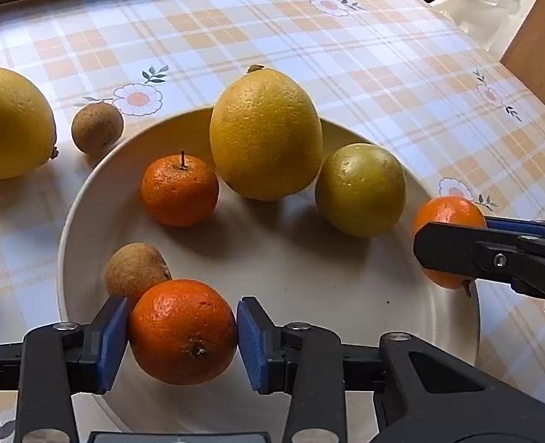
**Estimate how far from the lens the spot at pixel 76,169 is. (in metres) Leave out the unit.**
0.222

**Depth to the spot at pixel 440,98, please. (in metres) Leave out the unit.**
0.363

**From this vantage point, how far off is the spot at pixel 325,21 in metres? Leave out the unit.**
0.384

